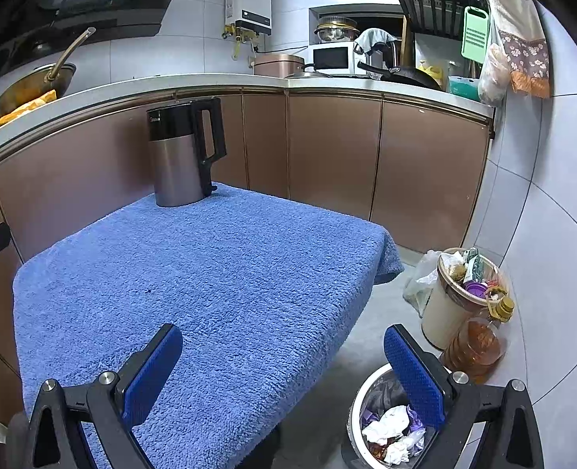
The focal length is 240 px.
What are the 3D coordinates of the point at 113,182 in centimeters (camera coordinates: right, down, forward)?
(-46.1, -15.0, 51.4)

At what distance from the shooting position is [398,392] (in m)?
0.41

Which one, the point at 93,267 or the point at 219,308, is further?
the point at 93,267

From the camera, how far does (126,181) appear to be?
1.796ft

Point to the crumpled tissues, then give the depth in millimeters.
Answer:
(389, 422), 376 millimeters

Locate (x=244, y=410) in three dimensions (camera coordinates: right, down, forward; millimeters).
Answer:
(-35, 138, 152)

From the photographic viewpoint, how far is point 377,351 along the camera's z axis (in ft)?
2.26

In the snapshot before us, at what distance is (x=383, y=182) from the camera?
981 mm

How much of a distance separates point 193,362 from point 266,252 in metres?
0.20

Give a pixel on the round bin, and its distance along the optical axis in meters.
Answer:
(356, 410), 0.308 meters

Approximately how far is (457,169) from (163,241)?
1008mm

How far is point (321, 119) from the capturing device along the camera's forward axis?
1.01m

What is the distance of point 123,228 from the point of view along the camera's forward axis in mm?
439

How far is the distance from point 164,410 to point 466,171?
1.09 meters

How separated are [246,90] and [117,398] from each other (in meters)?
1.00

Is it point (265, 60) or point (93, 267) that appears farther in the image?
point (265, 60)

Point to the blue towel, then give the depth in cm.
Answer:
(216, 275), 30.8 cm

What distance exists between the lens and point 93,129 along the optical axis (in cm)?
41.4

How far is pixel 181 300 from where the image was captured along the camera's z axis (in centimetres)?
26.4

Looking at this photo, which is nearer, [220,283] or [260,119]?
[220,283]
